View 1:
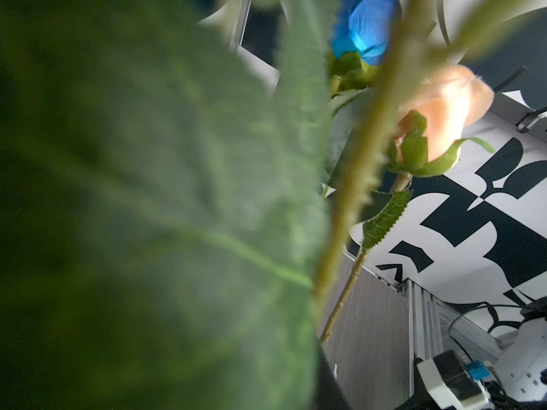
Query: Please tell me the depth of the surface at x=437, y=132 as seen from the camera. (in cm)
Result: 11.1 cm.
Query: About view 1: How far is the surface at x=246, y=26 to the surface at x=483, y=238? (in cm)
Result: 75.2 cm.
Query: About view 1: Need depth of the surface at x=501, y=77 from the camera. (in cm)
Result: 39.4 cm.
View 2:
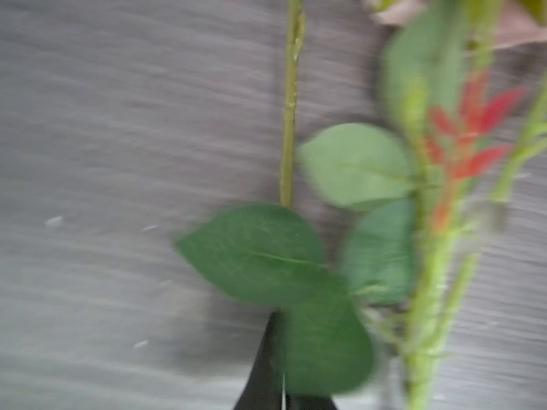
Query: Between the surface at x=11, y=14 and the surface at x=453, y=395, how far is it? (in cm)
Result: 23.6 cm.
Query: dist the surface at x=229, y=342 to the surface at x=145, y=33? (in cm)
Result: 12.2 cm.
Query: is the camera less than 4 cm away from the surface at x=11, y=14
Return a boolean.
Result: False
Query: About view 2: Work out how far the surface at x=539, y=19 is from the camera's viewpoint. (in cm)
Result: 6.0 cm.
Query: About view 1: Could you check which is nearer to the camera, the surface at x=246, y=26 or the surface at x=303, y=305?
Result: The surface at x=303, y=305.
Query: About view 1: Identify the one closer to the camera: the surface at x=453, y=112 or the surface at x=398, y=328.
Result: The surface at x=453, y=112.
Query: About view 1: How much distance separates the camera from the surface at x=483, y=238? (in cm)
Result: 53.0 cm.
